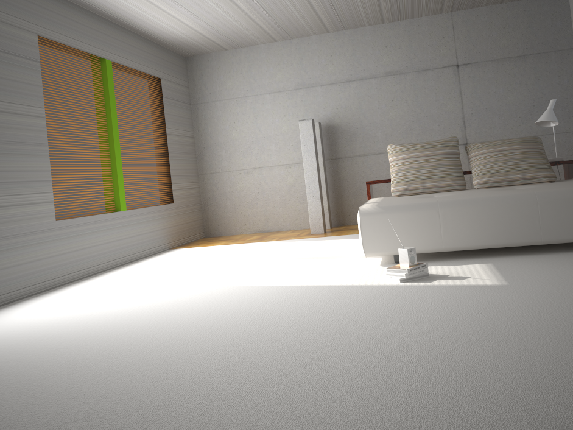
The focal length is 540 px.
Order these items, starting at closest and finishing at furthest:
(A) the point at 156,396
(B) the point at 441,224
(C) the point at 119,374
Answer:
(A) the point at 156,396, (C) the point at 119,374, (B) the point at 441,224

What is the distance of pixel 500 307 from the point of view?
9.95 ft

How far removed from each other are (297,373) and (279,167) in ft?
22.1

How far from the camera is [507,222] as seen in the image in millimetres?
4433

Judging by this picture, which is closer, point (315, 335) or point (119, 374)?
point (119, 374)

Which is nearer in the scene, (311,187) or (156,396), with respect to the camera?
(156,396)

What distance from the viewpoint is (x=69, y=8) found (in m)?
5.97

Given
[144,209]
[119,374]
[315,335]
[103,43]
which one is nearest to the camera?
[119,374]

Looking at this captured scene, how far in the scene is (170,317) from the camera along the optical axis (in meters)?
3.65

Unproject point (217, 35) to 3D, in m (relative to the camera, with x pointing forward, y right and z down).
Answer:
(8.00, -1.05, -2.74)

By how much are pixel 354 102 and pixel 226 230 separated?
305cm

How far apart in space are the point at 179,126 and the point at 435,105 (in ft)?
13.4

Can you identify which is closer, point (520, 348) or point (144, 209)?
point (520, 348)

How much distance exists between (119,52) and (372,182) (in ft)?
12.3

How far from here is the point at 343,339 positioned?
276 centimetres

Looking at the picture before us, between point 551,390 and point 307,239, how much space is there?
554cm

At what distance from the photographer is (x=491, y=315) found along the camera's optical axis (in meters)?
2.89

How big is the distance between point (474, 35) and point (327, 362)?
7.08 metres

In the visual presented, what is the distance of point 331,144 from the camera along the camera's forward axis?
28.5ft

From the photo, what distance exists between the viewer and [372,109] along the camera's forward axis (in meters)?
8.50

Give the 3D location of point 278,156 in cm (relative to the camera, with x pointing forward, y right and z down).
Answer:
(892, -13, -98)

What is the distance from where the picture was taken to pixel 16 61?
16.7 ft

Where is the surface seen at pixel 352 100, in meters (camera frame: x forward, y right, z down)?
(8.56, 1.07, -1.84)
